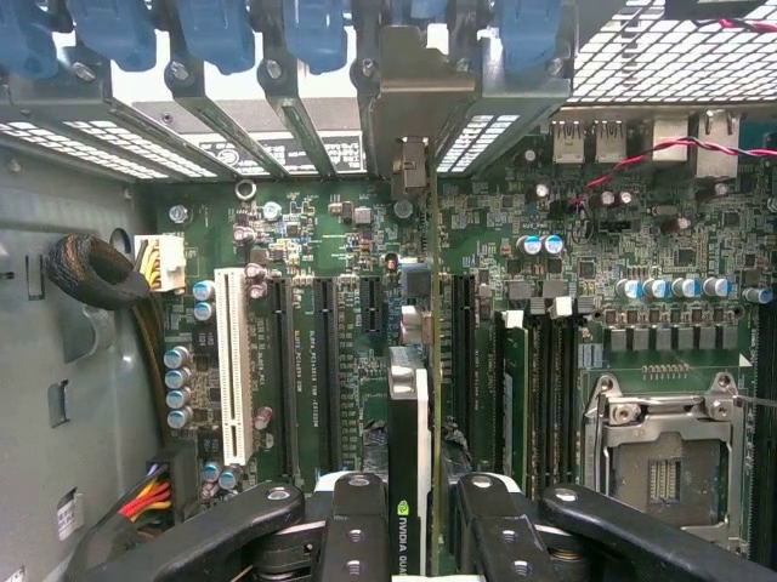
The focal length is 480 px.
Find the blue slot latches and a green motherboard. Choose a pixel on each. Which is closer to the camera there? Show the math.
Blue slot latches: pixel (313, 29), depth ≈ 9.2 cm
Green motherboard: pixel (571, 304), depth ≈ 20.0 cm
Comparison: 9.2 < 20.0
Answer: blue slot latches
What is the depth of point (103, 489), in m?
0.18
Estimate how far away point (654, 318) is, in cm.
21.8
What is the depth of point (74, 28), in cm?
9.9
